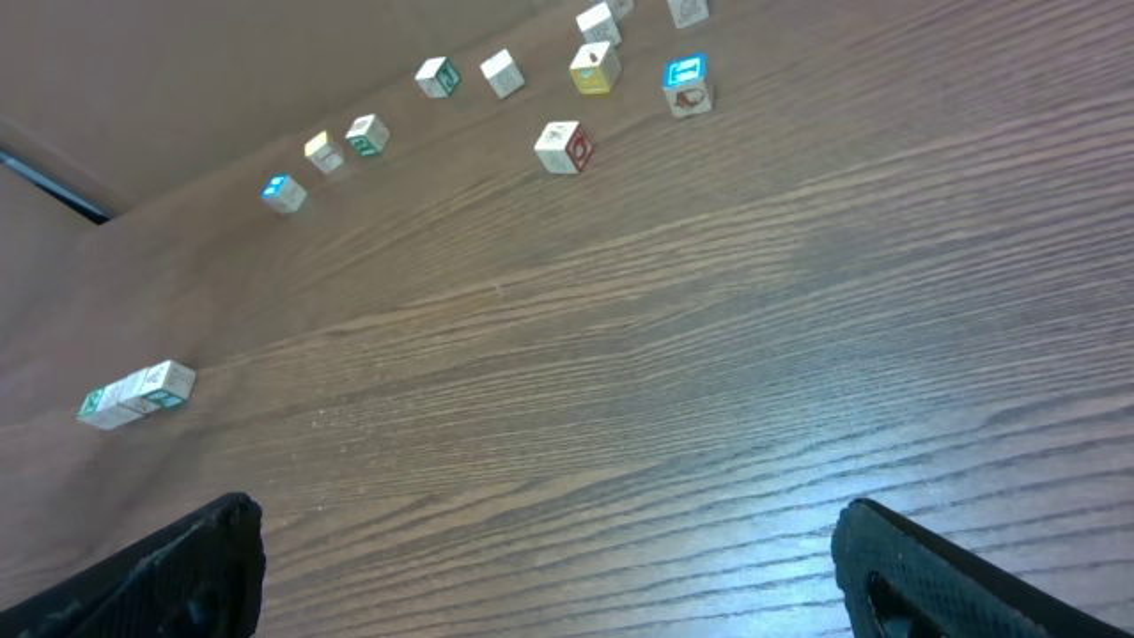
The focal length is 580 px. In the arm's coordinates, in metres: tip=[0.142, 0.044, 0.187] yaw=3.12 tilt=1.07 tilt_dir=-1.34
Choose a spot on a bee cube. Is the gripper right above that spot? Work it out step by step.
Bee cube: at (686, 89)
Going straight down, the gripper lands at: (752, 633)
Error right in the picture ≈ 0.015 m, after correcting for the viewing angle (in raw pixels, the point is left of the landing spot)
Error up in the picture ≈ 0.347 m
Picture right, in the arm's axes = (cos(yaw), sin(yaw)) = (cos(3.12), sin(3.12)) = (-1.000, 0.022)
Picture up, in the arm's axes = (-sin(yaw), cos(yaw)) = (-0.022, -1.000)
Move = error right · picture right + error up · picture up = 0.015 · (-1.000, 0.022) + 0.347 · (-0.022, -1.000) = (-0.023, -0.347) m
New position = tip + move = (0.142, 0.044) + (-0.023, -0.347) = (0.119, -0.303) m
Length of the move = √((-0.023)² + (-0.347)²) = 0.348 m
Lined up (within 0.02 m)? 0.348 ≥ 0.02, so no
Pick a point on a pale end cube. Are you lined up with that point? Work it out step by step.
Pale end cube: at (564, 147)
Going straight down, the gripper lands at: (752, 633)
Error right in the picture ≈ -0.082 m
Error up in the picture ≈ 0.326 m
Picture right, in the arm's axes = (cos(yaw), sin(yaw)) = (cos(3.12), sin(3.12)) = (-1.000, 0.022)
Picture up, in the arm's axes = (-sin(yaw), cos(yaw)) = (-0.022, -1.000)
Move = error right · picture right + error up · picture up = -0.082 · (-1.000, 0.022) + 0.326 · (-0.022, -1.000) = (0.075, -0.328) m
New position = tip + move = (0.142, 0.044) + (0.075, -0.328) = (0.217, -0.284) m
Length of the move = √(0.075² + (-0.328)²) = 0.336 m
Lined up (within 0.02 m)? 0.336 ≥ 0.02, so no
